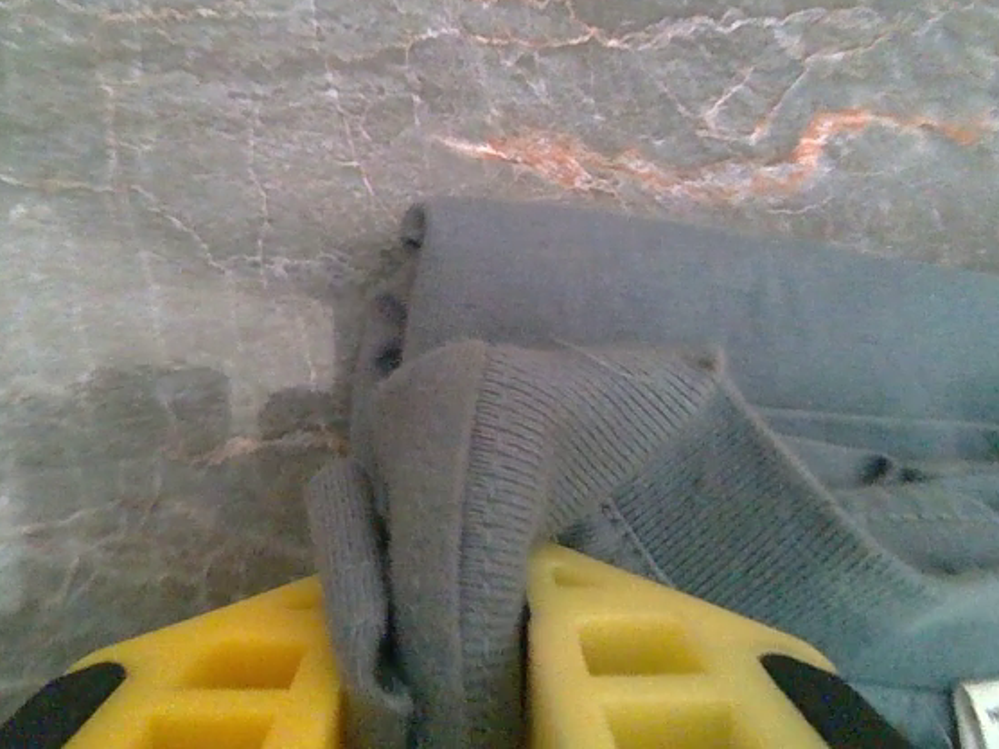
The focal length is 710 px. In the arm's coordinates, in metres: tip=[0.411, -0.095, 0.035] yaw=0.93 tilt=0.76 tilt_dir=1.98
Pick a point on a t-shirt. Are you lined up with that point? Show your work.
T-shirt: at (460, 480)
Where the gripper would land, going straight down: (378, 558)
Offset right in the image ≈ -0.007 m, ignoring height (the point only appears right of the landing spot because of the viewpoint)
Offset up in the image ≈ 0.014 m
Image right, in the arm's axes = (cos(yaw), sin(yaw)) = (cos(0.93), sin(0.93)) = (0.598, 0.802)
Image up, in the arm's axes = (-sin(yaw), cos(yaw)) = (-0.802, 0.598)
Move = offset right × image right + offset up × image up = -0.007 × (0.598, 0.802) + 0.014 × (-0.802, 0.598) = (-0.015, 0.003) m
Goal = tip + move = (0.411, -0.095) + (-0.015, 0.003) = (0.396, -0.092) m
Length of the move = √((-0.015)² + 0.003²) = 0.015 m
Lined up (within 0.02 m)? 0.015 < 0.02, so yes
